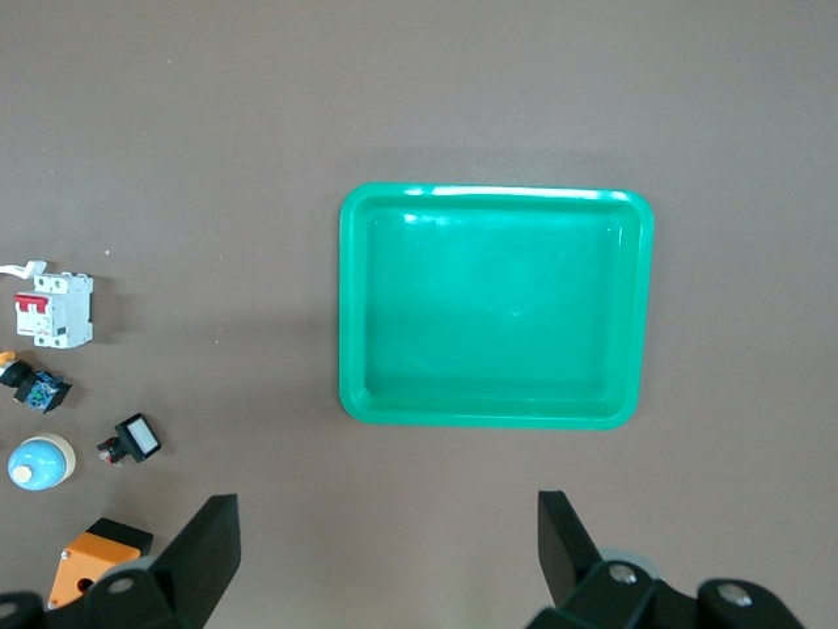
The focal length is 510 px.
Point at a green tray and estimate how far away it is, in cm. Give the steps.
Pixel: (492, 302)
Edge pixels: (339, 301), (644, 312)
Size in the image = √((644 - 339)² + (312 - 301)²) = 305 px
Actual size ≈ 33.1 cm
Depth = focal length × actual size / size in the image = 510 × 33.1 / 305 = 55.3 cm
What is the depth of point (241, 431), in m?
0.60
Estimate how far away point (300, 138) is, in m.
0.55
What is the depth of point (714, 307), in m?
0.56
